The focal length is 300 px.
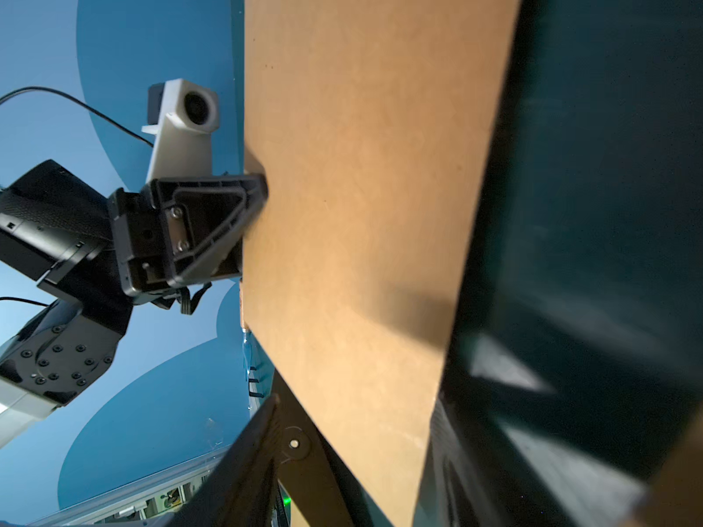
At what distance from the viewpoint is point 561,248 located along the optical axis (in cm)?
6.0

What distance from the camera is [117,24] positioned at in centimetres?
40.1

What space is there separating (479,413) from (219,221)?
6.51 inches

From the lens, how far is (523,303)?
7.0 centimetres

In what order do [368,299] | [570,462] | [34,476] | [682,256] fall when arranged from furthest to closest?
1. [34,476]
2. [368,299]
3. [570,462]
4. [682,256]

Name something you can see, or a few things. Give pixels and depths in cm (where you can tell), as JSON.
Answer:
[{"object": "bag", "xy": [363, 182], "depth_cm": 10.3}, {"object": "round button", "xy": [294, 442]}]

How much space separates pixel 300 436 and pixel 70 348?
0.183 m

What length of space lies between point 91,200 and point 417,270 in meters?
0.249

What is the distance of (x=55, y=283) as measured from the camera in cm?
21.0

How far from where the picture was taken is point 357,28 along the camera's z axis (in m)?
0.095

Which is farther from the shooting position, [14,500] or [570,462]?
[14,500]

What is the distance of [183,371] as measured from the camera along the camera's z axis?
668 millimetres

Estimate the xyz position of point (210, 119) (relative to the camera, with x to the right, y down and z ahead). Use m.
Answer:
(-0.100, -0.095, 0.205)

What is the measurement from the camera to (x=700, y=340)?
0.147ft

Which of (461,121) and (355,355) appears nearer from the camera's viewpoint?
(461,121)

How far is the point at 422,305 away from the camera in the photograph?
0.309ft

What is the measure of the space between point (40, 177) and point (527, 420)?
0.298 meters

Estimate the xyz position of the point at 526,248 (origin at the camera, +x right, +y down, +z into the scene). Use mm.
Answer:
(39, -3, 67)
